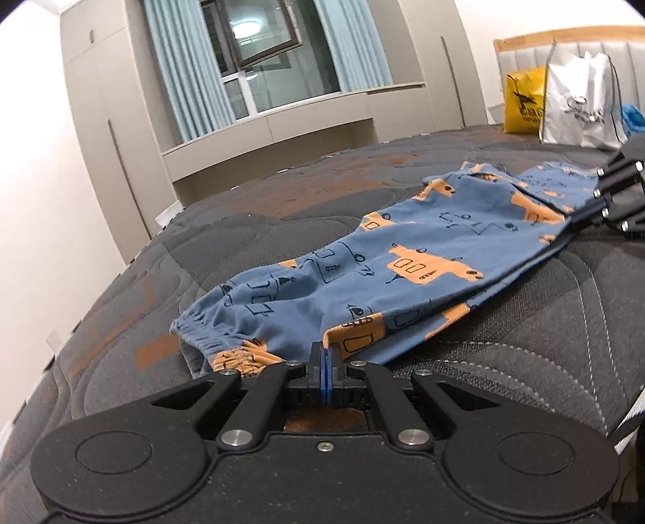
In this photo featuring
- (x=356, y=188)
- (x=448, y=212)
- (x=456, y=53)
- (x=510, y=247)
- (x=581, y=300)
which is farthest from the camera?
(x=456, y=53)

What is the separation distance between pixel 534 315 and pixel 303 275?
0.566 ft

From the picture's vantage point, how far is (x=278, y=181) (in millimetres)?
1055

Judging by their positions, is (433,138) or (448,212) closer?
(448,212)

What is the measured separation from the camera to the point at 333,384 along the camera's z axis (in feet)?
0.321

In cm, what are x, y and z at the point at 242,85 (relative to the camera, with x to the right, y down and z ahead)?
(-73.0, -165.9, 212.9)

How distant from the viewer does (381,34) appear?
194.7 cm

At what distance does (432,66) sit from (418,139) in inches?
44.06

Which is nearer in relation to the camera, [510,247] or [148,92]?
[510,247]

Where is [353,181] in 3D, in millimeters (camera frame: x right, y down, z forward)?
(62, -239, 711)

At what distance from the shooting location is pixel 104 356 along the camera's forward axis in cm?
26.9

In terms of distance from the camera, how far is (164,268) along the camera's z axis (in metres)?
0.505

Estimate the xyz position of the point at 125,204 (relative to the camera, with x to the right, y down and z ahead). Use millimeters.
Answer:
(-1351, -503, 1654)

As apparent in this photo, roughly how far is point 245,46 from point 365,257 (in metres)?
2.819

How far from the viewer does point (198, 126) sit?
1976mm

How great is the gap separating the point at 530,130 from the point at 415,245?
3.726 feet

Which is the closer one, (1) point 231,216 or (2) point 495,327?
(2) point 495,327

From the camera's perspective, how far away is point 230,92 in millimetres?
2132

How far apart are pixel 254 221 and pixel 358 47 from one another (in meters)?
2.341

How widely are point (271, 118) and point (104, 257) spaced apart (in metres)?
1.392

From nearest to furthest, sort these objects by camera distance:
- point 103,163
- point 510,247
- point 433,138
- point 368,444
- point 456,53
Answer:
1. point 368,444
2. point 510,247
3. point 433,138
4. point 103,163
5. point 456,53

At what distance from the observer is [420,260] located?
22.7cm

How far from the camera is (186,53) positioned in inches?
66.72
